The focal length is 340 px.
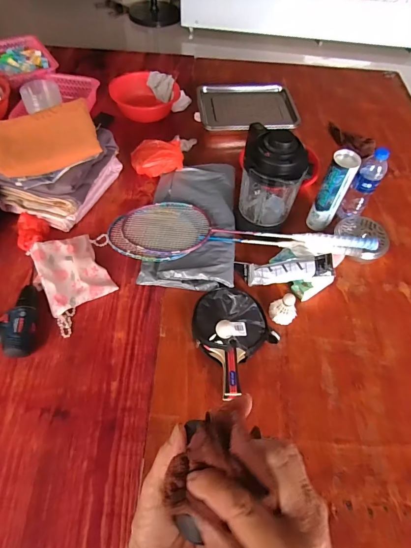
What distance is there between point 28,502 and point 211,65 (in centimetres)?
160.7

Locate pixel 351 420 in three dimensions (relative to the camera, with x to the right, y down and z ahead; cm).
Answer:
(29.8, 29.8, 69.9)

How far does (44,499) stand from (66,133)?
0.810 meters

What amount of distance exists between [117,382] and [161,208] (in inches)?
18.84

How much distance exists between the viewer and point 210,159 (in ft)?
3.769

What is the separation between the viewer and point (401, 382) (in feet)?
2.477

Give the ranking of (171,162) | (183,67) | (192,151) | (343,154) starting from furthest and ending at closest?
1. (183,67)
2. (192,151)
3. (171,162)
4. (343,154)

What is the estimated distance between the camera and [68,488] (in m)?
0.634

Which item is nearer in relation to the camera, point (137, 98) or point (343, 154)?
point (343, 154)

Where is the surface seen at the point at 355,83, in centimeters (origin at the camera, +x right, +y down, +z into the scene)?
(61.2, -77.7, 140.0)

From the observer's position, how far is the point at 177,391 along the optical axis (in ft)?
2.398

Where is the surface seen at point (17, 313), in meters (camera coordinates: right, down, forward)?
(-0.414, 0.087, 0.757)

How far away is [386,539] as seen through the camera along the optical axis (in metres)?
0.595

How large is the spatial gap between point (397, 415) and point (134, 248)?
0.702 meters

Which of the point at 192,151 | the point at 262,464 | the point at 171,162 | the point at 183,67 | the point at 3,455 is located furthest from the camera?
the point at 183,67

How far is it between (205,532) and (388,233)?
97.0 cm

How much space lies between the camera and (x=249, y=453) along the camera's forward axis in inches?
8.75

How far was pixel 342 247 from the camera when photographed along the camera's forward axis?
86.2cm

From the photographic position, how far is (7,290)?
0.844m

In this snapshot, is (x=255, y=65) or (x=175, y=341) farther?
(x=255, y=65)

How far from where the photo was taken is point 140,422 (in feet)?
2.336

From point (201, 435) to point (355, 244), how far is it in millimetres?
735

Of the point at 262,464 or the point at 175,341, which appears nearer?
the point at 262,464
